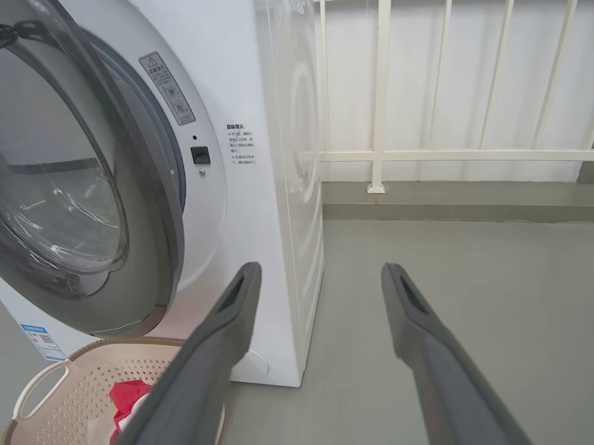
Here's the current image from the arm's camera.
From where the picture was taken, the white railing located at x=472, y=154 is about 1.242 m away.
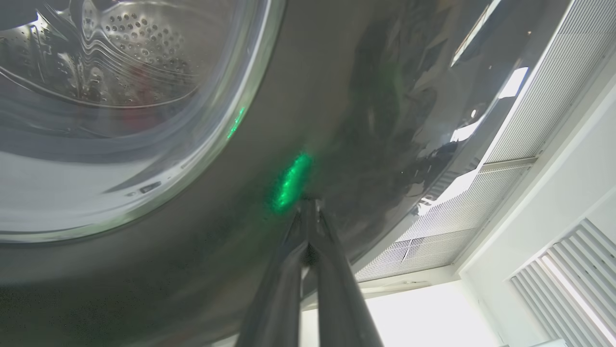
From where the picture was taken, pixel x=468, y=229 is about 2.215 m away.
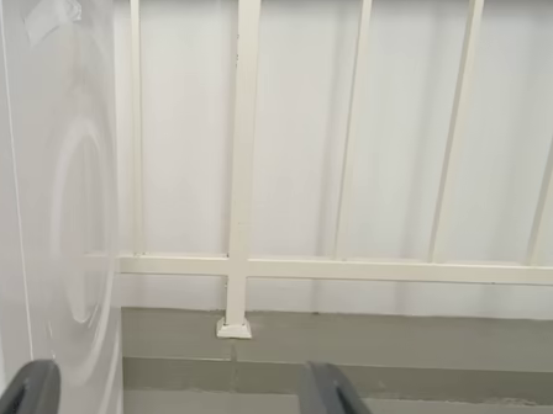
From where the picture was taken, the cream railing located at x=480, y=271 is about 1.396 m away.
